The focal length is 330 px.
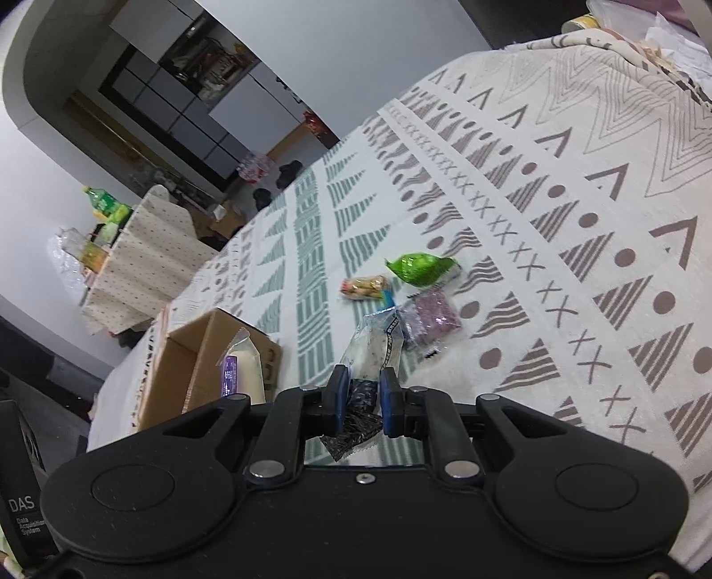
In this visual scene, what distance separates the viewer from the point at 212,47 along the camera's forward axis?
84.06 inches

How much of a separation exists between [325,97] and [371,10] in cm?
47.7

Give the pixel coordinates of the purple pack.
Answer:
[232, 374]

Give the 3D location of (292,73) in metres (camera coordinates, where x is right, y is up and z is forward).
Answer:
(-0.321, 0.975, 1.214)

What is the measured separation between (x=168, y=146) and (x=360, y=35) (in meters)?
2.587

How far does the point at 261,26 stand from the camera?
102.1 cm

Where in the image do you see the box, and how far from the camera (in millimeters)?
[178,374], 392 millimeters

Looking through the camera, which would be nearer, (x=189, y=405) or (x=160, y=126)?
(x=189, y=405)

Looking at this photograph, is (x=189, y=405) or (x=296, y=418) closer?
(x=296, y=418)

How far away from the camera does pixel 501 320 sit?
0.225 metres

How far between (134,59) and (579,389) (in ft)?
12.274

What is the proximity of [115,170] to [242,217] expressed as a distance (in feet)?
5.632

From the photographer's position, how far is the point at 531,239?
24.2cm

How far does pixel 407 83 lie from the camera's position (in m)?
1.332

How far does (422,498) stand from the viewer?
0.049 m

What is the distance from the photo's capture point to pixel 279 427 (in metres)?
0.073

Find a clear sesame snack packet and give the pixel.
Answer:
(378, 345)

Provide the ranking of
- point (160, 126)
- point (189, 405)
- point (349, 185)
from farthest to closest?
point (160, 126), point (349, 185), point (189, 405)

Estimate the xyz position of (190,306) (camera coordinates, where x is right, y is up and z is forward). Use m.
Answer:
(-0.424, -0.032, 0.730)

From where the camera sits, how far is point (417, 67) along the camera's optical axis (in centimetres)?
127.5

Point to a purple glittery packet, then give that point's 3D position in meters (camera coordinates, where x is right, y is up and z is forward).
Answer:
(434, 319), at (0.052, -0.019, 0.242)
